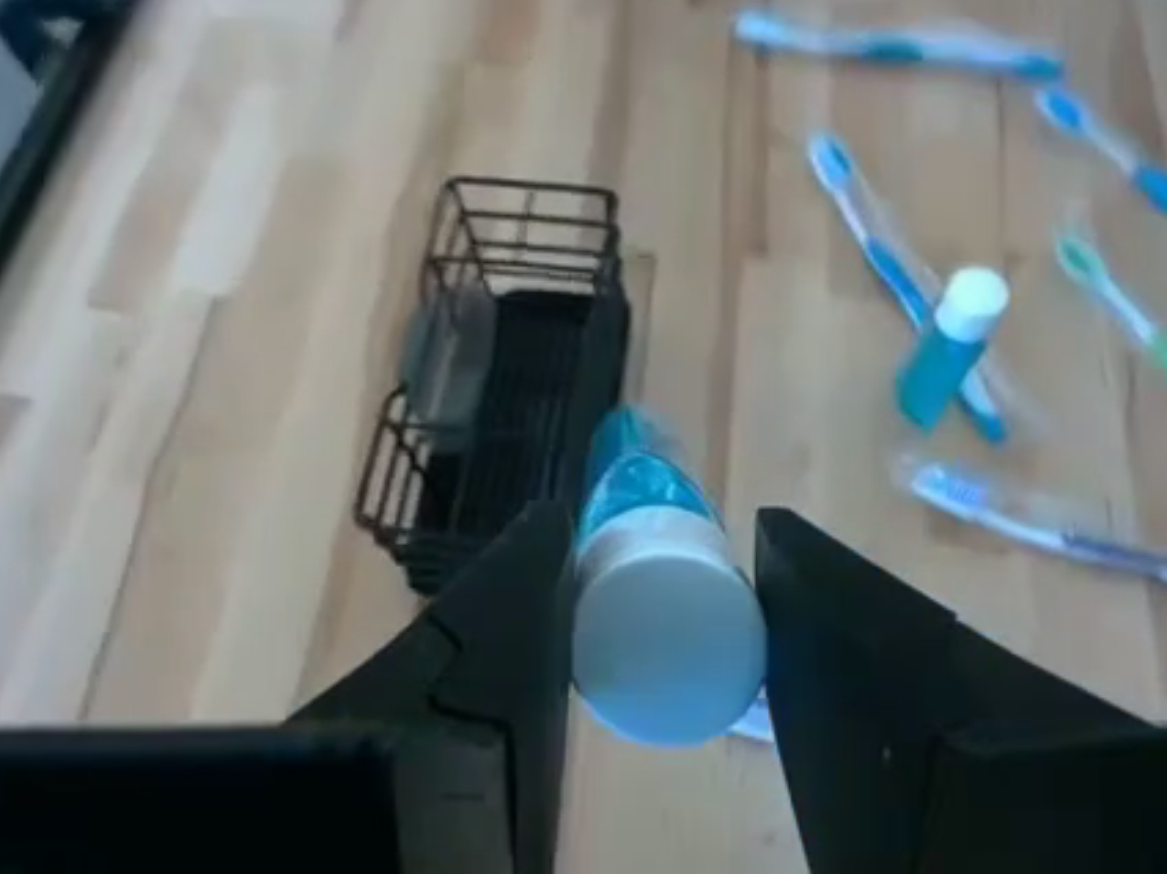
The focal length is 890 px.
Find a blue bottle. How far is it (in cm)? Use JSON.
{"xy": [976, 295], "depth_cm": 33.6}
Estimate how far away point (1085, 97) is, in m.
0.489
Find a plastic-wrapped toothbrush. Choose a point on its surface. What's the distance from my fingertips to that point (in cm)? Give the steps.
Where the fingertips would meet: at (661, 543), depth ≈ 11.0 cm
Plastic-wrapped toothbrush: at (959, 45), depth ≈ 50.7 cm
Forward = object depth - fingertip depth = 50.7 - 11.0 = 39.7 cm
Right of the fingertips ≈ 20.8 cm
Down from the fingertips ≈ -21.5 cm
Total distance = sqrt(forward^2 + right^2 + down^2) = sqrt(39.7^2 + 20.8^2 + (-21.5)^2) = 49.7 cm
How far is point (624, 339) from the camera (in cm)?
43.1
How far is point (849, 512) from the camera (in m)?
0.395
